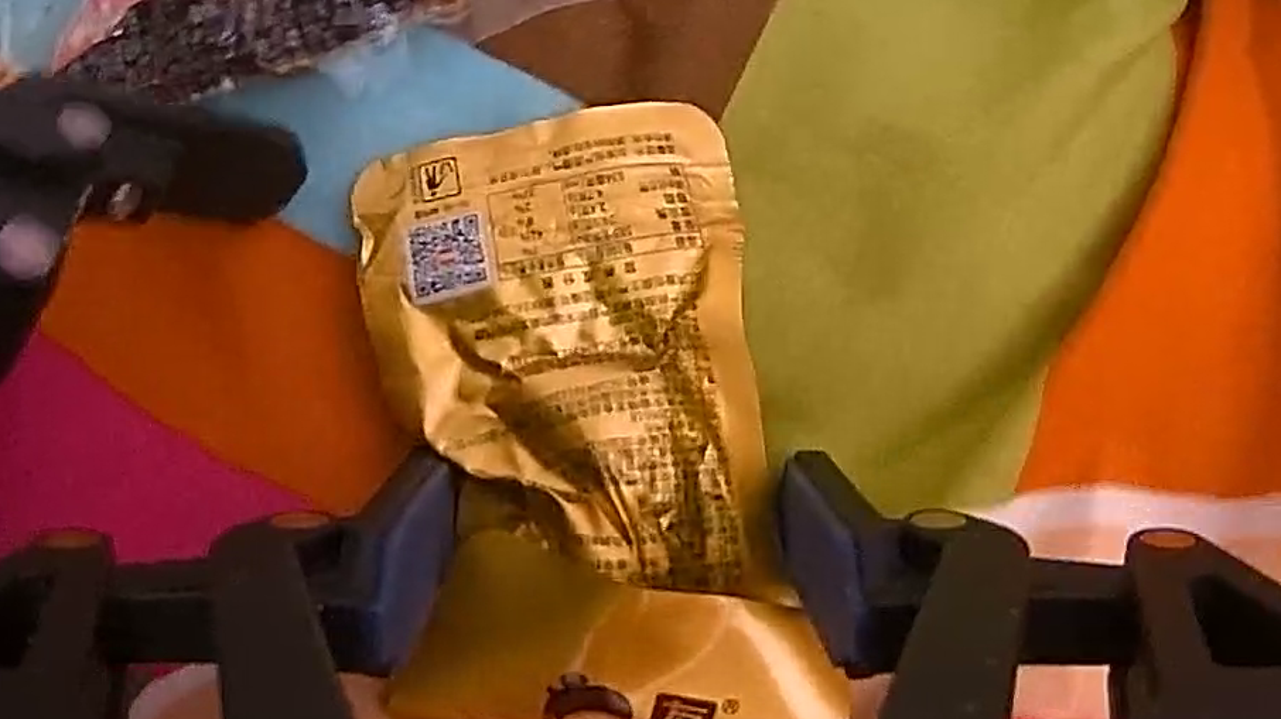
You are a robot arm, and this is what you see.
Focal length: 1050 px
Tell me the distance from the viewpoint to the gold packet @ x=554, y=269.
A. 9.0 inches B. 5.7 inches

B

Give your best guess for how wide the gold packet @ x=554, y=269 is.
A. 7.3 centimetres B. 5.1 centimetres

B

